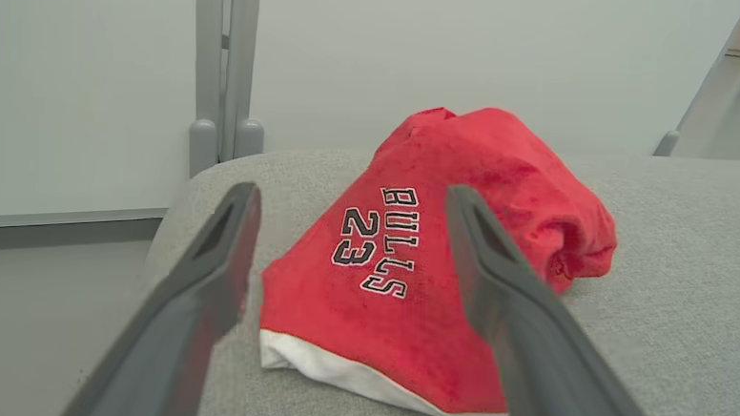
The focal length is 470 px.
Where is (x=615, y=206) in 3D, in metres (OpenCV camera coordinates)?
(0.213, -0.002, 0.420)

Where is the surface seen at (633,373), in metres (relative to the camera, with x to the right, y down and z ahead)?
(0.143, 0.090, 0.272)

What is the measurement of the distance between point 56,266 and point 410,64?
2.025 ft

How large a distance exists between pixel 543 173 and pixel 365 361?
0.122 m

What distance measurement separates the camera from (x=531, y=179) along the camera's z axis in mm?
221

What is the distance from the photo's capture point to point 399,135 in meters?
0.292

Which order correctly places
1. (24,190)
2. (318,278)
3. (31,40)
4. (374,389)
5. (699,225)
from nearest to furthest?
(374,389)
(318,278)
(699,225)
(31,40)
(24,190)

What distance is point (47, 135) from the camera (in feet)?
1.926

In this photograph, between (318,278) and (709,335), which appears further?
(709,335)

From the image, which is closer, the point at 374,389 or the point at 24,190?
the point at 374,389

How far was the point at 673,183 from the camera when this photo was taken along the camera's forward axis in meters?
0.484

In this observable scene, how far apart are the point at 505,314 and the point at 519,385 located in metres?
0.011

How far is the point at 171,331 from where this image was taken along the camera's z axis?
2.87 inches

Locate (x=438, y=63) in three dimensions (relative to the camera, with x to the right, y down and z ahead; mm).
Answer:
(110, -230, 734)

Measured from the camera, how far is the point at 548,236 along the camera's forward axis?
21.1cm

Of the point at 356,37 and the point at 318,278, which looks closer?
the point at 318,278

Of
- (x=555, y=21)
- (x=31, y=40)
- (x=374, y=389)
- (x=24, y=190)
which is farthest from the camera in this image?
(x=555, y=21)

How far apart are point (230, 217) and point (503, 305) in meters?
0.055

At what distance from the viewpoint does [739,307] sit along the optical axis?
335mm

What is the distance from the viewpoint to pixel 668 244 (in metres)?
0.383

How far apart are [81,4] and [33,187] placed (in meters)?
0.278

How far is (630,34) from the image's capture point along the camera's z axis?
0.838 metres

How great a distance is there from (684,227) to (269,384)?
1.200ft
